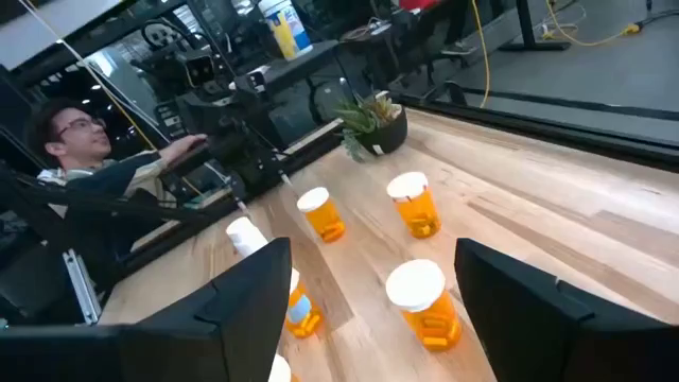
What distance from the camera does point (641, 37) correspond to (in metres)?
2.28

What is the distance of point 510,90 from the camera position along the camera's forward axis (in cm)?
252.6

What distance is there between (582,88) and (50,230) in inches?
102.39

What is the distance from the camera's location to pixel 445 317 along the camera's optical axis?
0.862 ft

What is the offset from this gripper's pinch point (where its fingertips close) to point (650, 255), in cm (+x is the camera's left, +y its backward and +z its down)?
(-22.6, -15.5, 3.0)

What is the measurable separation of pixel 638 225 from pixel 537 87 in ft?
8.14

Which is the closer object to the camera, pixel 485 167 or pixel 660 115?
pixel 485 167

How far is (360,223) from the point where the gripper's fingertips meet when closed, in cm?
37.4

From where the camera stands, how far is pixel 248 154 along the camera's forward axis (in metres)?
0.70

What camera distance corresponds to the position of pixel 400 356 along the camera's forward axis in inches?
11.55

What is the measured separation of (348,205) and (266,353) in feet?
1.50

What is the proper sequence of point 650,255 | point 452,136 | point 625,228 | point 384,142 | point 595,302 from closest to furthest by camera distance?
point 595,302 < point 650,255 < point 625,228 < point 452,136 < point 384,142

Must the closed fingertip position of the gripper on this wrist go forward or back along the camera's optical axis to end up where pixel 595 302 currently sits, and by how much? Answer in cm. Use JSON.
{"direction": "back", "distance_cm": 4.4}

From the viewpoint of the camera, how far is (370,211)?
1.626 feet

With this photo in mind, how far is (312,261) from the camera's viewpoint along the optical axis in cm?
46.1

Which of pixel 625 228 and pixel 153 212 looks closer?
pixel 625 228

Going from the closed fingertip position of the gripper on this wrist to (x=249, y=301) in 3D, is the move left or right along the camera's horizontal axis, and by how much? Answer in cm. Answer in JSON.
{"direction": "left", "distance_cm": 3.0}

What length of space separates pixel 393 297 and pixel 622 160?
0.29m

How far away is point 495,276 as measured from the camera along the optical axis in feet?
0.27

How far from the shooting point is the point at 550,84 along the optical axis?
2340 millimetres

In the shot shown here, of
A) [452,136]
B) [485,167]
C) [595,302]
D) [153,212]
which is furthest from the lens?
[153,212]

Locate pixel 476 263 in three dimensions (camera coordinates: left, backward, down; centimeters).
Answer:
(-3.5, -9.1, 1.9)

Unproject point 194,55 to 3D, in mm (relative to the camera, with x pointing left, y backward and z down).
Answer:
(229, -523, -208)

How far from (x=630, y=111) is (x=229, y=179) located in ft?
6.55

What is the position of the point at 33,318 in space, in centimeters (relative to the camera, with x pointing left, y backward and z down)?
(64.7, -71.0, 26.3)

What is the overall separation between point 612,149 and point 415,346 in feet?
0.96

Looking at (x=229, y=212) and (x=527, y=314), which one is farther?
(x=229, y=212)
